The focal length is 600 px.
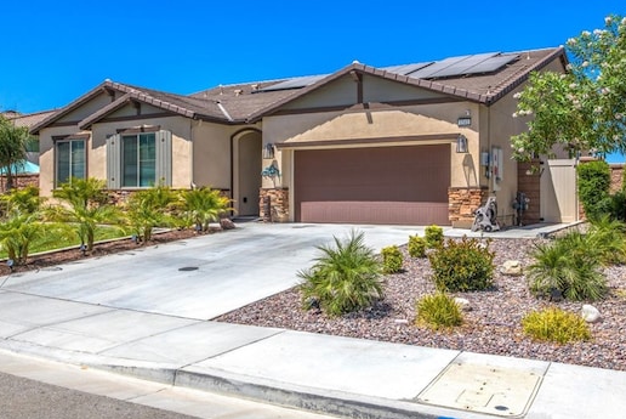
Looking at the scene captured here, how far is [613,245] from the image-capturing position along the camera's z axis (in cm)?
955

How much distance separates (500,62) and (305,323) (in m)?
14.0

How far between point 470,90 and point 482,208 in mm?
3314

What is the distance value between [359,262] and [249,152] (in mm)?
14060

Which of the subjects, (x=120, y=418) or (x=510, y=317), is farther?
(x=510, y=317)

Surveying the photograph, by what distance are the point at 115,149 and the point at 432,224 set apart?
1112 centimetres

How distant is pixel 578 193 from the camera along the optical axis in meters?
17.5

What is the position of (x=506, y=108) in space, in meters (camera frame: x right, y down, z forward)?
(5.59, -2.91, 17.34)

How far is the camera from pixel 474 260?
867 cm

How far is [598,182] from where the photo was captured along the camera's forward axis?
646 inches

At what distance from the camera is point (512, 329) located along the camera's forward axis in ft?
22.8

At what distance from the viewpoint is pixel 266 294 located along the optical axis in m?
9.23

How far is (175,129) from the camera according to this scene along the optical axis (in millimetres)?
19563

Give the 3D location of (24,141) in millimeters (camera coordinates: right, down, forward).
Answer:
(-11786, -2785, 24868)

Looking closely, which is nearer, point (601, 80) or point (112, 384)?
point (112, 384)

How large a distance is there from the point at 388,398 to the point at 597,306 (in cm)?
393

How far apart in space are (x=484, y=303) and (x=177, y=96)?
16.5 meters

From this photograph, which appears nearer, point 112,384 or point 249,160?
point 112,384

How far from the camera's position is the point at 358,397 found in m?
5.00

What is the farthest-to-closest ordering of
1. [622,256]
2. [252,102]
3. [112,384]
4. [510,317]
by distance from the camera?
[252,102] > [622,256] > [510,317] > [112,384]

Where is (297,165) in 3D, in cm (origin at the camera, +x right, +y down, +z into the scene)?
(-47, -136, 1877)

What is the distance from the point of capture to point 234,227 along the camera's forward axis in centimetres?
1738

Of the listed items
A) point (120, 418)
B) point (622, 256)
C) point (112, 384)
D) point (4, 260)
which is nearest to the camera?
point (120, 418)
